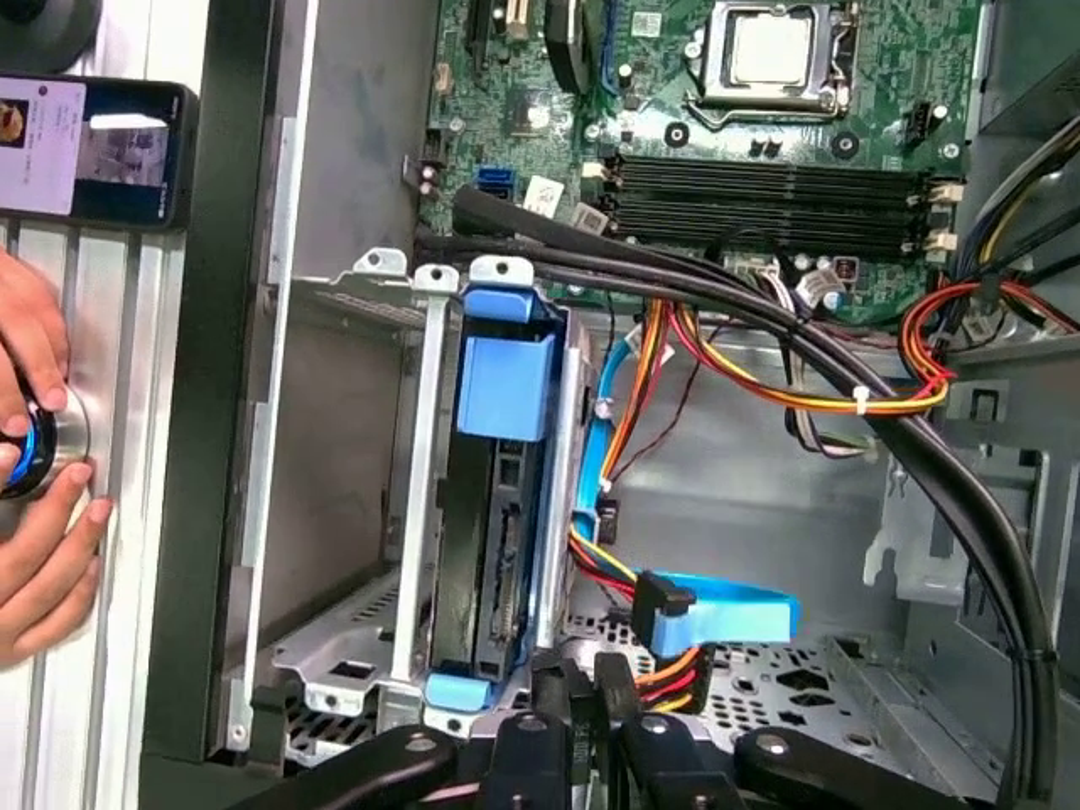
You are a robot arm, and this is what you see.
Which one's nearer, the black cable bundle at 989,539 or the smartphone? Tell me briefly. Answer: The black cable bundle is nearer the lens.
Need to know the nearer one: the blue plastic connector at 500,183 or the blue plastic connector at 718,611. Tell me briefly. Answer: I'd say the blue plastic connector at 718,611.
